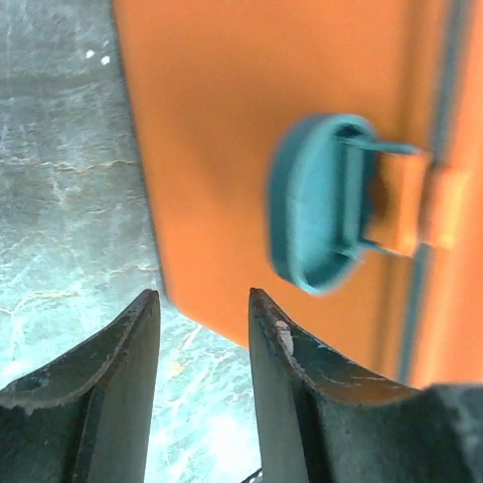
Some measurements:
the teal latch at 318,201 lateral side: right
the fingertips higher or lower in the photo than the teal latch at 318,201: lower
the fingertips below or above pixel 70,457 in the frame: above
